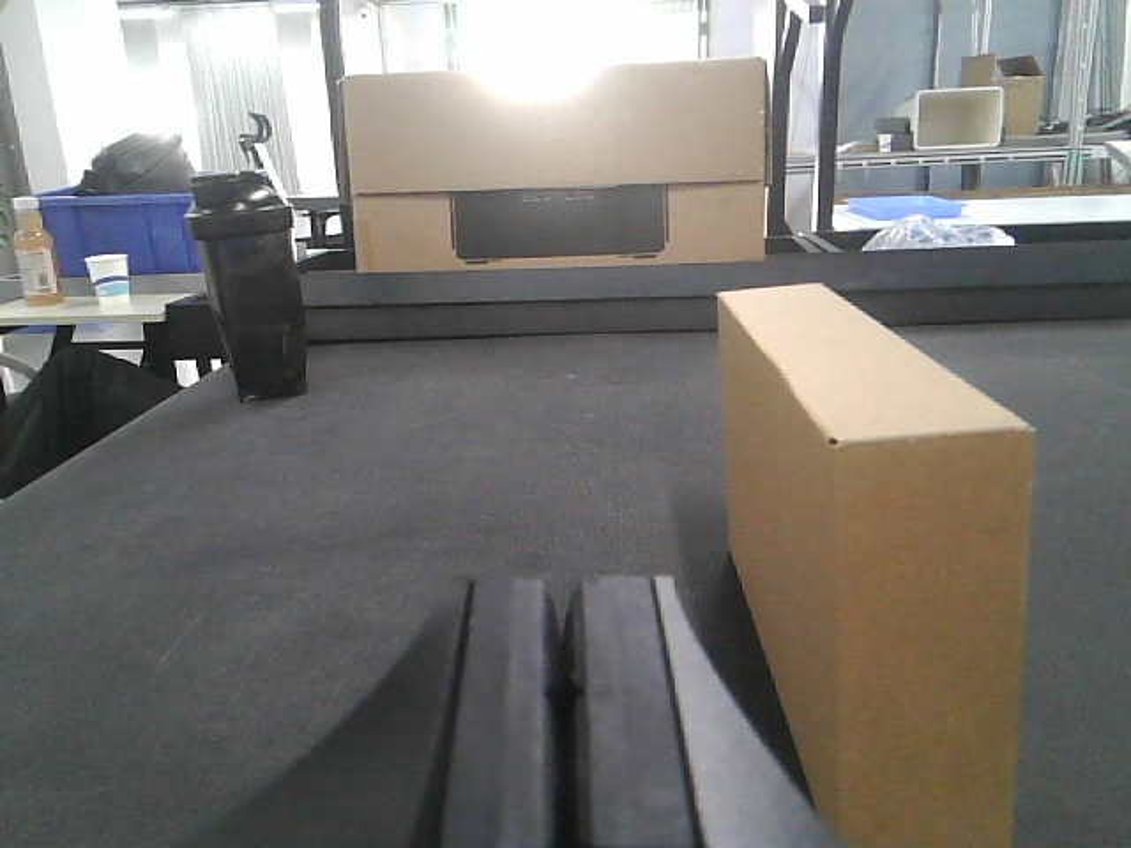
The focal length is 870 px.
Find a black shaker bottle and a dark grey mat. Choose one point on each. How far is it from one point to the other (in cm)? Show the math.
Black shaker bottle: pixel (250, 285), depth ~ 76.6 cm
Dark grey mat: pixel (267, 566), depth ~ 49.5 cm
Gap in the image plane ~ 21.5 cm
Depth gap = 76.6 - 49.5 = 27.1 cm
Total distance = sqrt(gap in the image plane**2 + depth gap**2) = sqrt(21.5**2 + 27.1**2) = 34.6 cm
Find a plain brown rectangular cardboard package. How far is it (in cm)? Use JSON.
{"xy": [875, 566], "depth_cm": 24.2}
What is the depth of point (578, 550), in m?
0.494
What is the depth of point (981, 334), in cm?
92.7
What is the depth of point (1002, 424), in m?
0.233
